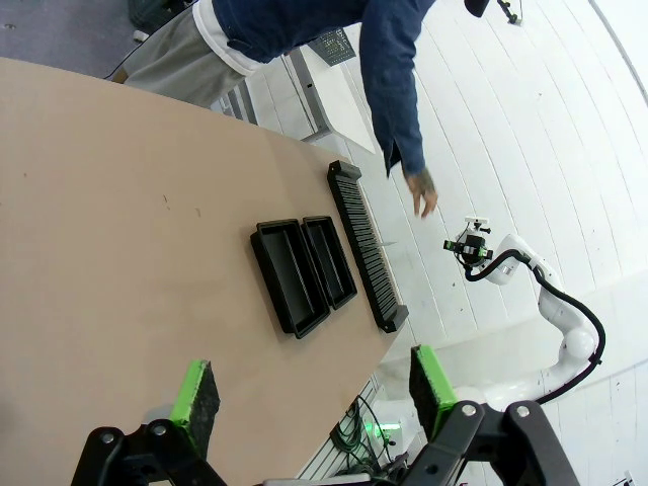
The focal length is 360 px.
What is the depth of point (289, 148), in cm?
81.2
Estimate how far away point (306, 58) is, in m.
1.262
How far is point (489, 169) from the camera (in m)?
1.855
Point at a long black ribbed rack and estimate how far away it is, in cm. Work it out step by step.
Location: (390, 314)
Edge pixels: (339, 161), (396, 329)
Size in pixels = sqrt((396 - 339)^2 + (329 - 161)^2) = 177 px
Actual size: about 47.9 cm
Distance from the camera = focal length * actual size / size in pixels = 360 * 47.9 / 177 = 97.4 cm
